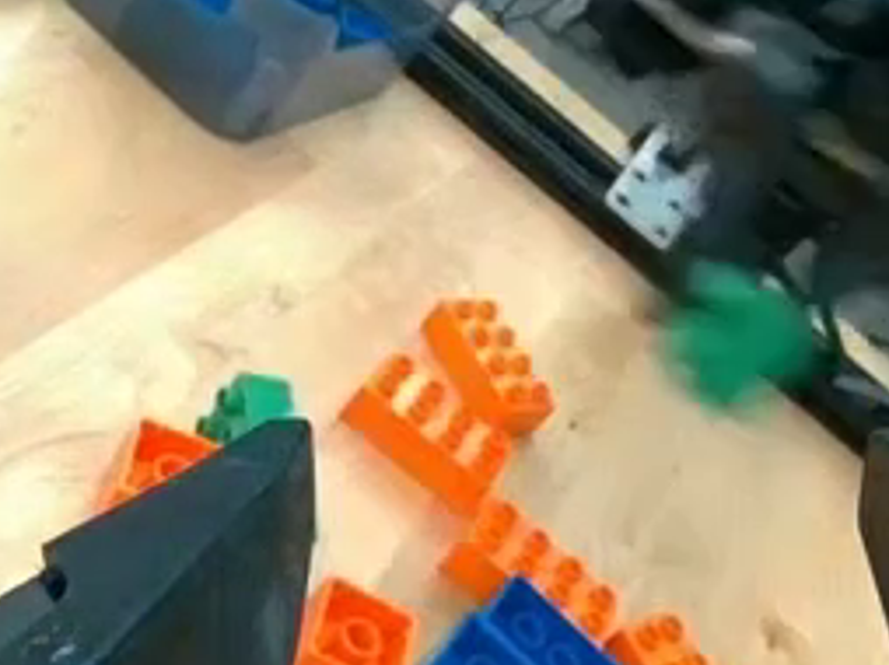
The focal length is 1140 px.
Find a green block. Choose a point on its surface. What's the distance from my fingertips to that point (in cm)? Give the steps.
Where the fingertips would meet: pixel (590, 486), depth ≈ 11.0 cm
Green block: pixel (747, 334), depth ≈ 32.3 cm
Forward = object depth - fingertip depth = 32.3 - 11.0 = 21.3 cm
Right of the fingertips ≈ 6.4 cm
Down from the fingertips ≈ -0.6 cm
Straight-line distance = √(forward² + right² + down²) = √(21.3² + 6.4² + (-0.6)²) = 22.2 cm
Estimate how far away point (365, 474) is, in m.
0.43
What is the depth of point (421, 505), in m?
0.44
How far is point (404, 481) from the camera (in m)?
0.44
